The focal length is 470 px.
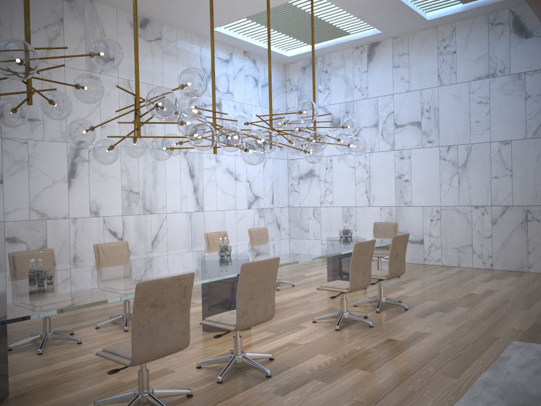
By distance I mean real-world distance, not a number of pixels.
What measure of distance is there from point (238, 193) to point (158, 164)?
232cm

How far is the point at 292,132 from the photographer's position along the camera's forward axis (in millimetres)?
6476

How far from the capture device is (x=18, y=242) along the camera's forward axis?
281 inches

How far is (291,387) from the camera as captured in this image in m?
3.75

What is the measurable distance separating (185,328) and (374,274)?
351 cm

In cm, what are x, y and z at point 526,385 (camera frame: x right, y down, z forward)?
(198, 141, 362)

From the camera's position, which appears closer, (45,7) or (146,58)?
(45,7)

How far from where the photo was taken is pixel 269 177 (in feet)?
38.6

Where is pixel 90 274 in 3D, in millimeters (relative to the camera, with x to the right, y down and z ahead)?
(-1704, 673, 4438)

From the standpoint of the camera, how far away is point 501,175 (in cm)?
907

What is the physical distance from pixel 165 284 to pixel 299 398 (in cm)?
136

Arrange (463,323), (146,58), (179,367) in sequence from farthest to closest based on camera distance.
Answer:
(146,58) > (463,323) > (179,367)

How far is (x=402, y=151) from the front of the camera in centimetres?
1034

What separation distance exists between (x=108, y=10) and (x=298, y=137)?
451 cm

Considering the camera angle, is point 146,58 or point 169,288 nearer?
point 169,288

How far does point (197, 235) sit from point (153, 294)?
683cm

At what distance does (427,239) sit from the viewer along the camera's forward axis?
32.9ft

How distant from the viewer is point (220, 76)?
34.4ft

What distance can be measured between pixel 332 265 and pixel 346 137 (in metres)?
2.20

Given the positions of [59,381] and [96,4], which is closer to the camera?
[59,381]

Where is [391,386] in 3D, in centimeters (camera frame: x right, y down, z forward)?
(96, 145, 371)

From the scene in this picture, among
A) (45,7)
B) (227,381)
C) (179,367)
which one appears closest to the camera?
(227,381)

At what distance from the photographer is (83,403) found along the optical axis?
3.54 meters
